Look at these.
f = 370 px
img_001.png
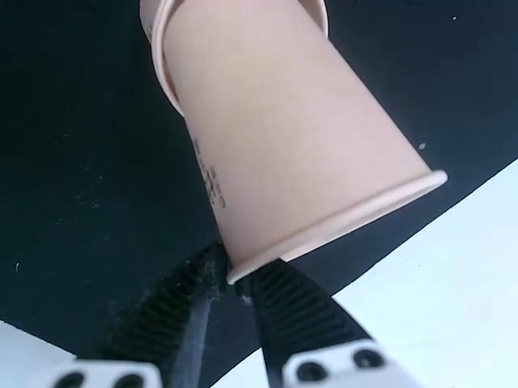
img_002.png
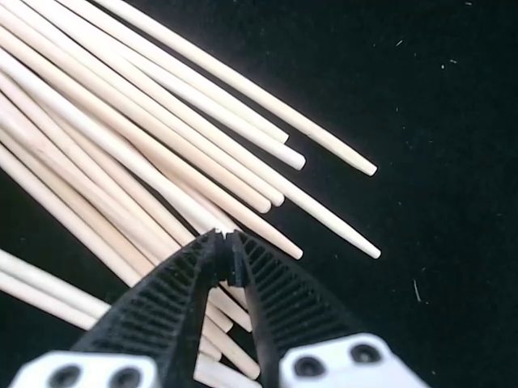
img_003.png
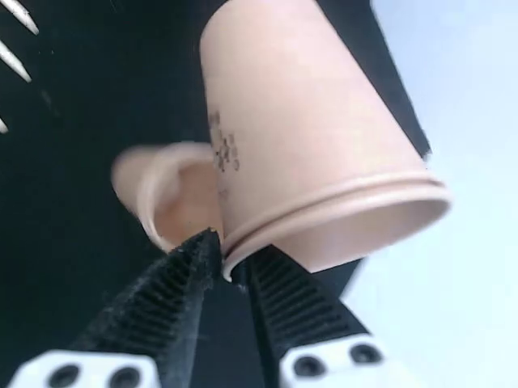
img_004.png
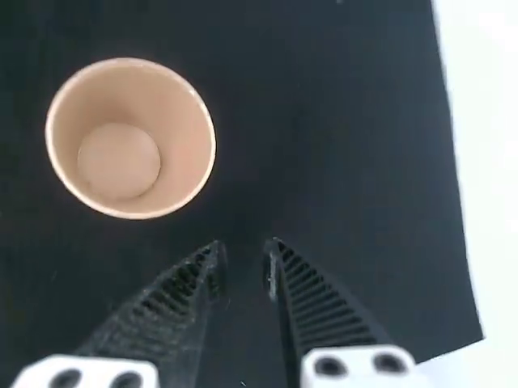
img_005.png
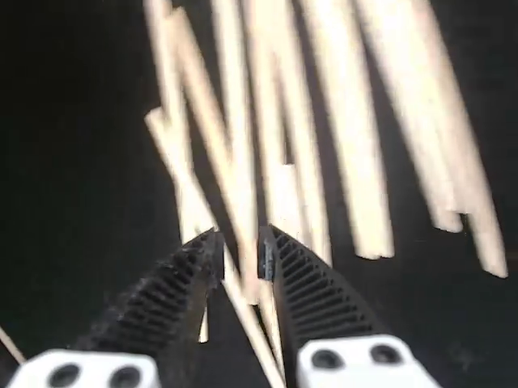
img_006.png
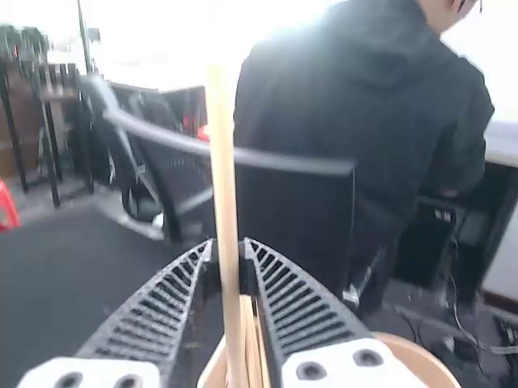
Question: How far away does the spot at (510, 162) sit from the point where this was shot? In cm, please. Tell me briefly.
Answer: Around 155.8 cm.

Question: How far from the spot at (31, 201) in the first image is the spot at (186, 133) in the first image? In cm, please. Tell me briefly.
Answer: Best guess: 10.9 cm.

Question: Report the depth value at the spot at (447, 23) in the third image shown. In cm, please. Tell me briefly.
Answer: It's about 48.8 cm away.

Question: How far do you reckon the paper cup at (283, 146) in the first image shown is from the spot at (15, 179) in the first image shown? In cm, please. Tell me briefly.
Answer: About 19.5 cm, straight-line.

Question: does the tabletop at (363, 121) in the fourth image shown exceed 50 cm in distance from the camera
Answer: No

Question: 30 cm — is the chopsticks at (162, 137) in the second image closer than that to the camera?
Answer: Yes

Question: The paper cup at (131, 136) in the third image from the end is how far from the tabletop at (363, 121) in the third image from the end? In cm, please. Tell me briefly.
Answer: They're about 21.4 cm apart.

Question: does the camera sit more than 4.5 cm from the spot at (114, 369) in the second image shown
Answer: Yes

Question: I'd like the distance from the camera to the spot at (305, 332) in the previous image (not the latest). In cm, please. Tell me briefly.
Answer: The depth is 8.7 cm.

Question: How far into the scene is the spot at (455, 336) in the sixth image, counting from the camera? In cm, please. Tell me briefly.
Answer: About 167.8 cm from the camera.

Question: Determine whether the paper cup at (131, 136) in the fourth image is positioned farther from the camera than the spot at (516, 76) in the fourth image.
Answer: No

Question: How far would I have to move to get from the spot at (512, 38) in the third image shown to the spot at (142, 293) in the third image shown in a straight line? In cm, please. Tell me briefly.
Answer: I'd say 55.8 cm.

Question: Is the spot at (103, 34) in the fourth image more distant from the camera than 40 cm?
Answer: No

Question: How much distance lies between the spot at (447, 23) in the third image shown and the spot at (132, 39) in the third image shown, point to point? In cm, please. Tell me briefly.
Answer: The distance is about 41.7 cm.

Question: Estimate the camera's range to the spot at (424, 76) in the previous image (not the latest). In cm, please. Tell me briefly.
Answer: Somewhere near 15.4 cm.

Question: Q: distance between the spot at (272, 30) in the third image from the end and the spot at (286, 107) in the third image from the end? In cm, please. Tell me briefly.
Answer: approx 6.5 cm

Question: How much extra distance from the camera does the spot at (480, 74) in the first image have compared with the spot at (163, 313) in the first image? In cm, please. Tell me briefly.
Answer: by 25.8 cm

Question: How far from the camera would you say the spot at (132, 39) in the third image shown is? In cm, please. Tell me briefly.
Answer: Estimated at 29.0 cm.

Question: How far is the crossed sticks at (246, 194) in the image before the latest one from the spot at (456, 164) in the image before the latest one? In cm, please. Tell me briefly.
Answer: I'd say 9.4 cm.

